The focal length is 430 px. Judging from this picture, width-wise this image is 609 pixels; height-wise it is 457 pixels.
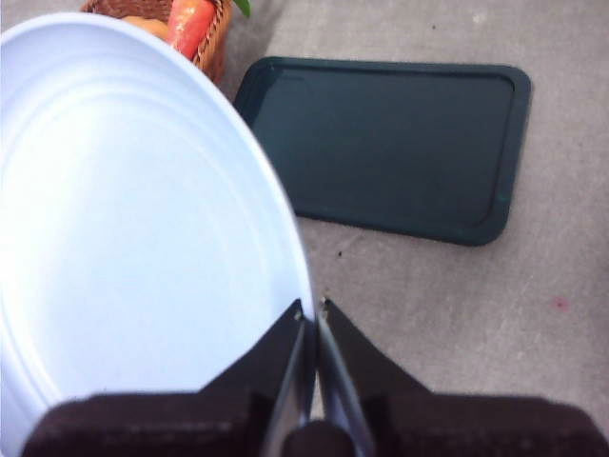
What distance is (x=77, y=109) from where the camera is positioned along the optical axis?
168mm

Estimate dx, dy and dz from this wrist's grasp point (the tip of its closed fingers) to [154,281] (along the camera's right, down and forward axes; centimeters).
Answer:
(-6.4, -0.8, 5.0)

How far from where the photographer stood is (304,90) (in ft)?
1.39

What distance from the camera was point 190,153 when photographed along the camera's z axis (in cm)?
15.6

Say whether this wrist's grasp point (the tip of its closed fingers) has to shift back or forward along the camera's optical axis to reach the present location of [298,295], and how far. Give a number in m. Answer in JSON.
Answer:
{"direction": "forward", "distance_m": 0.021}

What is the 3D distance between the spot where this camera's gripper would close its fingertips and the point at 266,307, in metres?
0.04

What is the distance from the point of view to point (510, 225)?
325 mm

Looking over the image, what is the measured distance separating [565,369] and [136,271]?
0.885 feet

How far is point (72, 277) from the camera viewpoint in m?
0.19

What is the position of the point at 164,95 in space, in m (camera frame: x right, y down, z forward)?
(-0.052, -0.046, 0.150)

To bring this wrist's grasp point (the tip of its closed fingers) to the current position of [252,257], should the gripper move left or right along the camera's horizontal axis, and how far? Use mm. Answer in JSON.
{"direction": "left", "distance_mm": 23}

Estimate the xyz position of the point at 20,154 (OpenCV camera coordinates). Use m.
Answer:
(-0.122, -0.030, 0.180)

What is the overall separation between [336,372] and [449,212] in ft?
0.87

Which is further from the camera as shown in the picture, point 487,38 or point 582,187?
point 487,38

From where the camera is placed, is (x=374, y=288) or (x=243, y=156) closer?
(x=243, y=156)

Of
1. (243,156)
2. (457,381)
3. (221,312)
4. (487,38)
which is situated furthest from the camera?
(487,38)

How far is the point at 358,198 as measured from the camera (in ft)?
1.19

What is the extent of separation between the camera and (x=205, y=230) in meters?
0.16

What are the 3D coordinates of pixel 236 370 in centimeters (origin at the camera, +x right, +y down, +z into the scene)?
(-1.5, 2.9, 8.7)

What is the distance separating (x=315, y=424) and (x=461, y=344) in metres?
0.26

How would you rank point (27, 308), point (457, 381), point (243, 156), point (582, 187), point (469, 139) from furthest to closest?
point (469, 139)
point (582, 187)
point (457, 381)
point (27, 308)
point (243, 156)

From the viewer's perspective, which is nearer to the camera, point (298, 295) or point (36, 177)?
point (298, 295)

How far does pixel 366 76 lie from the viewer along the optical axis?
1.340 feet

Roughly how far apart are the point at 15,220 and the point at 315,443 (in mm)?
183

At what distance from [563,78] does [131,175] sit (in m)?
0.35

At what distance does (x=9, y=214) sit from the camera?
18.8cm

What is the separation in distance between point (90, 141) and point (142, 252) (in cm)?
4.8
